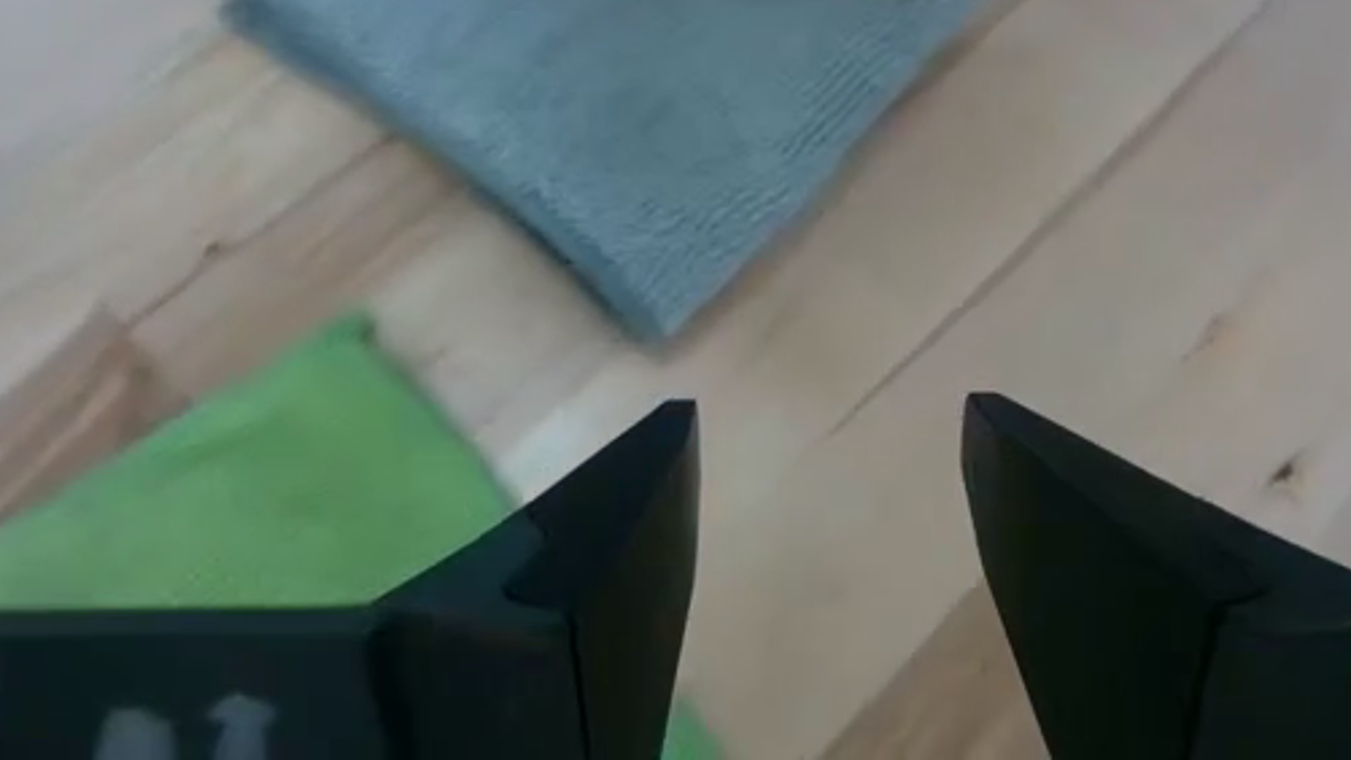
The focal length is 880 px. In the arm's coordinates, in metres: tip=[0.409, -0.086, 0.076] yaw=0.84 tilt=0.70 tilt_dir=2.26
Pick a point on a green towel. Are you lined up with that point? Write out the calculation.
Green towel: at (311, 489)
Spot straight below the gripper: (750, 500)
Offset right in the picture ≈ -0.088 m
Offset up in the picture ≈ 0.001 m
Picture right, in the arm's axes = (cos(yaw), sin(yaw)) = (cos(0.84), sin(0.84)) = (0.667, 0.745)
Picture up, in the arm's axes = (-sin(yaw), cos(yaw)) = (-0.745, 0.667)
Move = offset right · picture right + offset up · picture up = -0.088 · (0.667, 0.745) + 0.001 · (-0.745, 0.667) = (-0.059, -0.065) m
Goal = tip + move = (0.409, -0.086) + (-0.059, -0.065) = (0.350, -0.151) m
Distance to move = √((-0.059)² + (-0.065)²) = 0.088 m
Lined up (within 0.02 m)? 0.088 ≥ 0.02, so no
